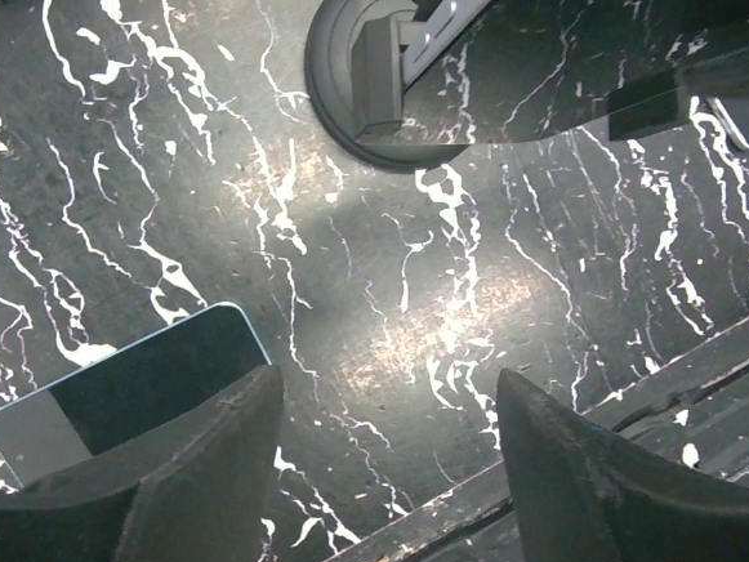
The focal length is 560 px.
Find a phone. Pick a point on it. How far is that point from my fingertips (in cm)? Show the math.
Where the fingertips would meet: pixel (387, 381), depth ~ 14.9 cm
Phone: pixel (138, 387), depth ~ 31.0 cm
Forward = object depth - fingertip depth = 31.0 - 14.9 = 16.1 cm
Right of the fingertips ~ -14.1 cm
Down from the fingertips ~ 2.2 cm
Distance = sqrt(forward**2 + right**2 + down**2) = sqrt(16.1**2 + (-14.1)**2 + 2.2**2) = 21.5 cm
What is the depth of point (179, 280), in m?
0.31
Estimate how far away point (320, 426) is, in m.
0.34
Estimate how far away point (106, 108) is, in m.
0.29
